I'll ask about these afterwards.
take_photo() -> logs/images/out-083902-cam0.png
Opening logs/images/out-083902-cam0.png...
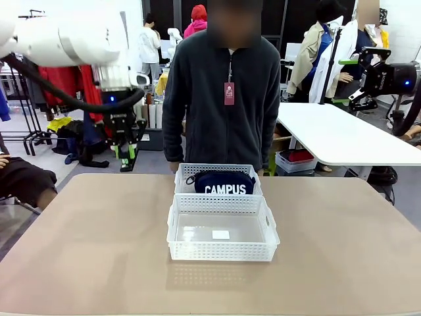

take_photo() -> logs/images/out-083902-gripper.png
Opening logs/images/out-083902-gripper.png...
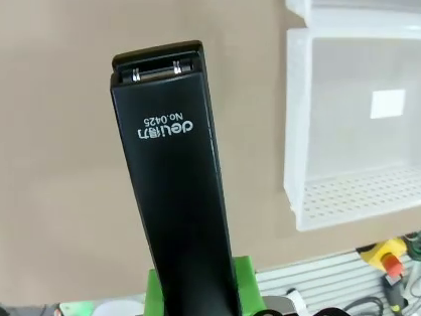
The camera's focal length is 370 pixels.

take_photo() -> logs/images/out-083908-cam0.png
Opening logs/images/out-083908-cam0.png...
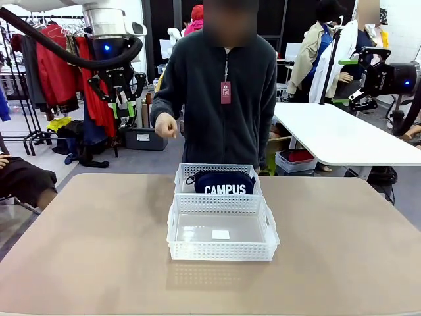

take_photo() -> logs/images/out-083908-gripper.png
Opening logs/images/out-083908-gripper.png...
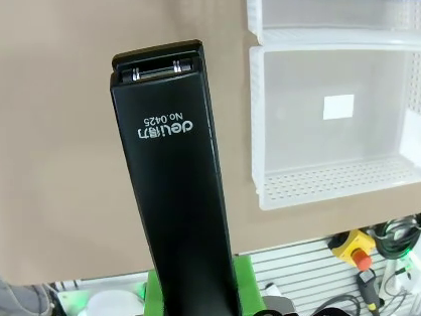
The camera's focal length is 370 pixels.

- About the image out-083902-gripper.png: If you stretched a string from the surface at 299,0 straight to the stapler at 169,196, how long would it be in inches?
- About 9.8 inches, straight-line.
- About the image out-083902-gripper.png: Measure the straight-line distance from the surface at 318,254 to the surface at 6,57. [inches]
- About 19.1 inches.
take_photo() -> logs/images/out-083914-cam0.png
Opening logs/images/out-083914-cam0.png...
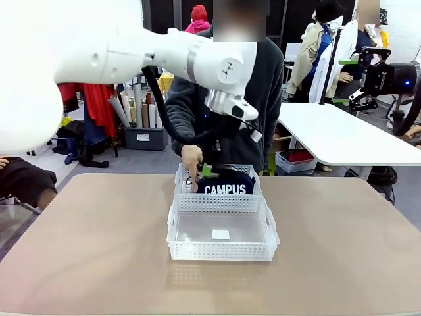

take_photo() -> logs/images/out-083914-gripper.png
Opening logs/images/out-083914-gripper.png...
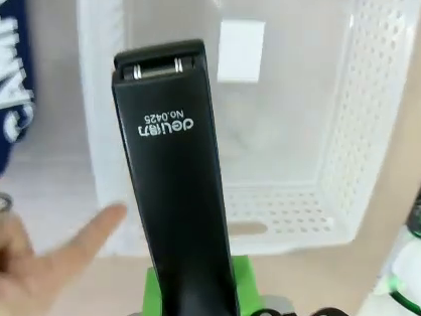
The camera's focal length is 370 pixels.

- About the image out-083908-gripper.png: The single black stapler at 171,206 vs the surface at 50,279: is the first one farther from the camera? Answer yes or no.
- No
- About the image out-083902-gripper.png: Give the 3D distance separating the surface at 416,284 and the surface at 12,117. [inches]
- Estimated: 37.2 inches.
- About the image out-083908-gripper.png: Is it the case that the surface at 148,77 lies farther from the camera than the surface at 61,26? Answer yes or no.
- No
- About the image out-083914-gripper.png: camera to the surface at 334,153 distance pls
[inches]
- About 13.1 inches from the camera.
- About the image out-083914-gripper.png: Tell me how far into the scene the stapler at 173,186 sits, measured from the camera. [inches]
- Roughly 4.3 inches from the viewpoint.
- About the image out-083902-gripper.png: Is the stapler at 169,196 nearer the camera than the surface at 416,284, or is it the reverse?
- The stapler at 169,196, by the look of it.
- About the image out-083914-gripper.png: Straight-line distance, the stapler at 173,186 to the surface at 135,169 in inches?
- 0.5 inches
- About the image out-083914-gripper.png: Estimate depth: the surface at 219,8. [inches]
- Roughly 10.5 inches.
